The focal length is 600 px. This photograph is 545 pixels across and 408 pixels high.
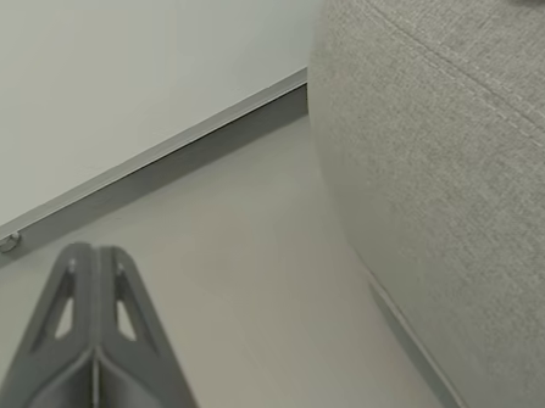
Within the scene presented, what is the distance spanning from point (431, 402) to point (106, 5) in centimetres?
46.1

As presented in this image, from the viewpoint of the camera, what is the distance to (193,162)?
804 millimetres

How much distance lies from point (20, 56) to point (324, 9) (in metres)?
0.348

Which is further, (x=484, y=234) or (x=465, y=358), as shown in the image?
(x=465, y=358)

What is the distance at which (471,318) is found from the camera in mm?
305

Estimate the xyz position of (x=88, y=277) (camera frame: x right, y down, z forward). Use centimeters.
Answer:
(-2.8, 1.2, 9.1)

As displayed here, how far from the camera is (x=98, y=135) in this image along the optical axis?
68.3 cm

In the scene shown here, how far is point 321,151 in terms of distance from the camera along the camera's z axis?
440mm

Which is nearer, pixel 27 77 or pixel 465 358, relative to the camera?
pixel 465 358

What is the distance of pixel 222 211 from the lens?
730 millimetres

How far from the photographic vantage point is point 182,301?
0.659m

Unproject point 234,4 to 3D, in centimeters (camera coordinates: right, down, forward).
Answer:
(-3.9, -20.8, 64.7)

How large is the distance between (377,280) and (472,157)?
199mm

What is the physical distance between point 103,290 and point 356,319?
0.523m

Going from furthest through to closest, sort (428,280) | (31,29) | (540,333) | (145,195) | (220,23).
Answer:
(145,195), (220,23), (31,29), (428,280), (540,333)

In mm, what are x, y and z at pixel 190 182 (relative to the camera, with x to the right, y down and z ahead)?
(-102, -28, 783)

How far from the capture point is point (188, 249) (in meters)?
0.707

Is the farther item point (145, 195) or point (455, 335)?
point (145, 195)

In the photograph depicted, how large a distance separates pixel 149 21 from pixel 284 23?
150mm

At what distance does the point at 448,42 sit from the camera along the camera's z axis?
0.980 feet

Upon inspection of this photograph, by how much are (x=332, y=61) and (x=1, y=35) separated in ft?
1.197

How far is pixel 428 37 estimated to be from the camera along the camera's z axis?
308 millimetres

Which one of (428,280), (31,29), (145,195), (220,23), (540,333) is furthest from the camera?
(145,195)
